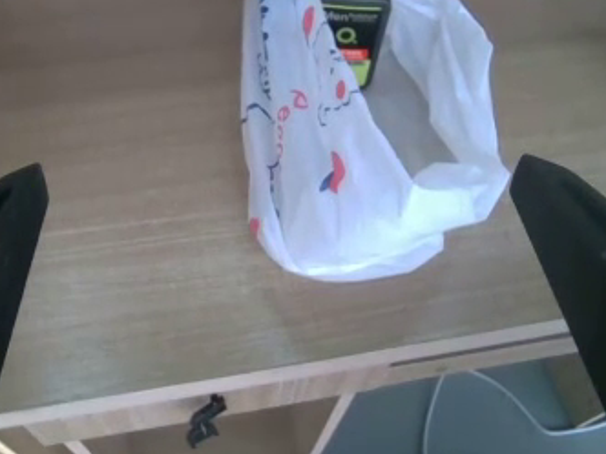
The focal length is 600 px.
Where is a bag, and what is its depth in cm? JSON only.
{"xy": [369, 183], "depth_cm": 32.5}
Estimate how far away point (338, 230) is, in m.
0.34
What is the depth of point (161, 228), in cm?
45.2
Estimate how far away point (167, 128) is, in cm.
50.8
